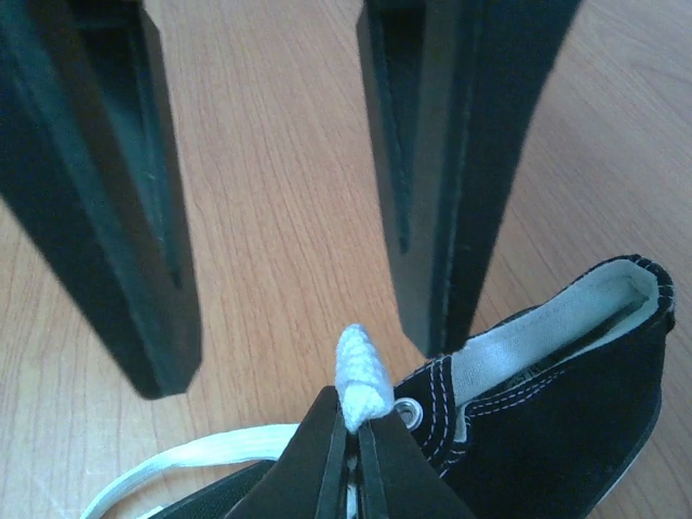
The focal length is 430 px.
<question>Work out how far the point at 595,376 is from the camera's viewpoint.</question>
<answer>About 0.135 m</answer>
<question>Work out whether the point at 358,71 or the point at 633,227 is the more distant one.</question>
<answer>The point at 358,71</answer>
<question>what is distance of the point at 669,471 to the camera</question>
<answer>About 0.159 m</answer>
